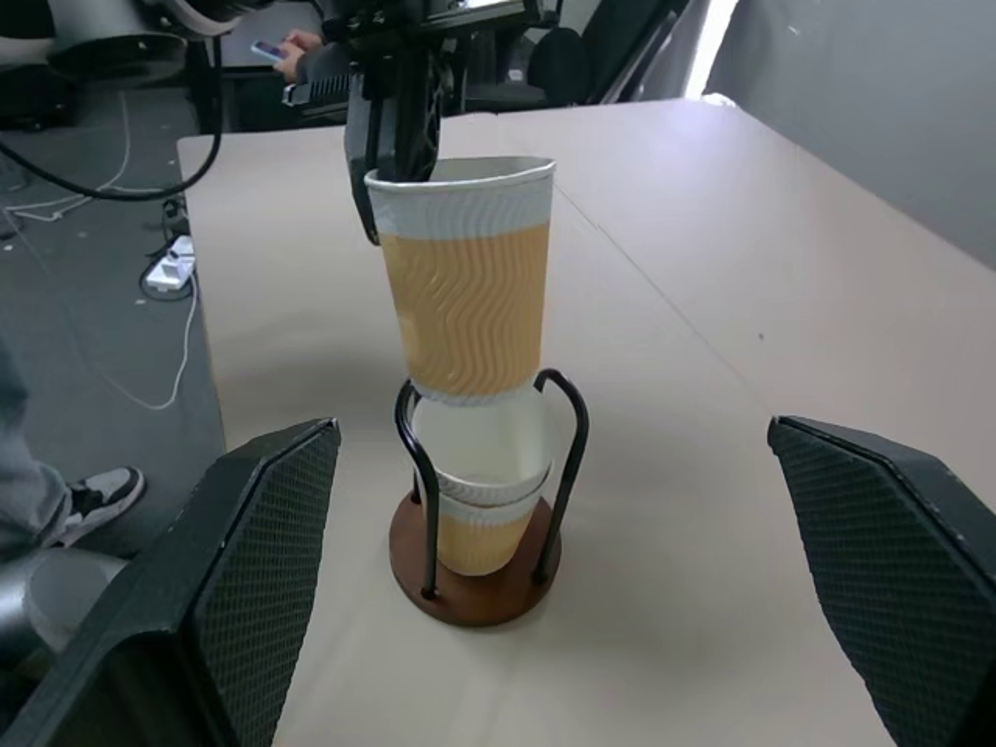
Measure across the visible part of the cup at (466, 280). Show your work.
Actual span ≈ 5.8 cm
Edges: (389, 280), (545, 280)
Span in the image = 545 − 389 = 156 px
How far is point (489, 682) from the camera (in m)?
0.315
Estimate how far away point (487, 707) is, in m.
0.306
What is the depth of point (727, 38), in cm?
106.6
